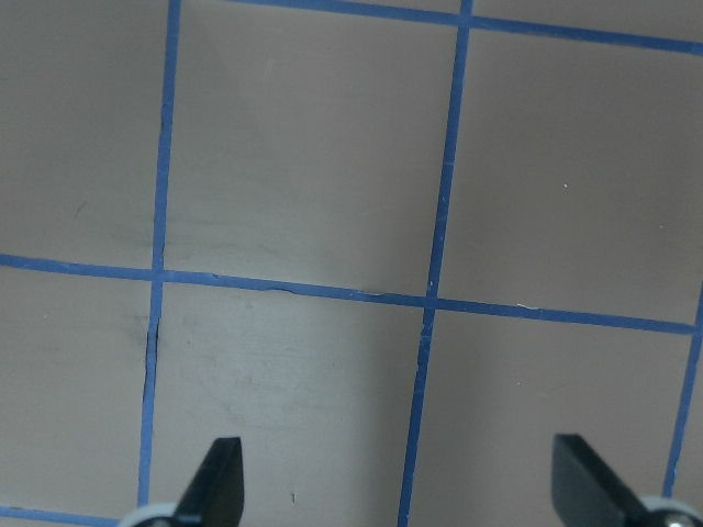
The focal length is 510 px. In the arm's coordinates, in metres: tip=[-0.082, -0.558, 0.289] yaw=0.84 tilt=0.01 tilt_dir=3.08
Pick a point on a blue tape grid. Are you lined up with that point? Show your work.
Blue tape grid: pixel (462, 21)
Spot straight below the gripper: (370, 298)
Error right in the picture ≈ 0.079 m
Error up in the picture ≈ 0.233 m
Picture right, in the arm's axes = (cos(yaw), sin(yaw)) = (cos(0.84), sin(0.84)) = (0.667, 0.745)
Picture up, in the arm's axes = (-sin(yaw), cos(yaw)) = (-0.745, 0.667)
Move = error right * picture right + error up * picture up = 0.079 * (0.667, 0.745) + 0.233 * (-0.745, 0.667) = (-0.121, 0.214) m
New position = tip + move = (-0.082, -0.558) + (-0.121, 0.214) = (-0.203, -0.344) m
Length of the move = sqrt((-0.121)^2 + 0.214^2) = 0.246 m
Lined up (within 0.02 m)? 0.246 >= 0.02, so no
